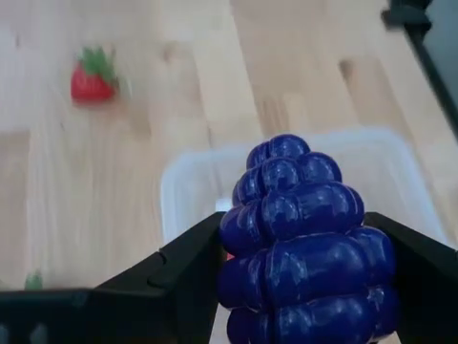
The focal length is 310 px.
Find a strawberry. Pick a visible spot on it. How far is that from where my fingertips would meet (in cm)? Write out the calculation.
Where the fingertips would meet: pixel (300, 229), depth: about 11.0 cm
Strawberry: pixel (93, 85), depth: about 24.5 cm
Forward = object depth - fingertip depth = 24.5 - 11.0 = 13.5 cm
Right of the fingertips: about -15.2 cm
Down from the fingertips: about -9.0 cm
Straight-line distance = sqrt(forward^2 + right^2 + down^2) = sqrt(13.5^2 + (-15.2)^2 + (-9.0)^2) = 22.2 cm
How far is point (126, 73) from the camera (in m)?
0.28
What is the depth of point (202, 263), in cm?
7.6
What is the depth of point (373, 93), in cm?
30.1
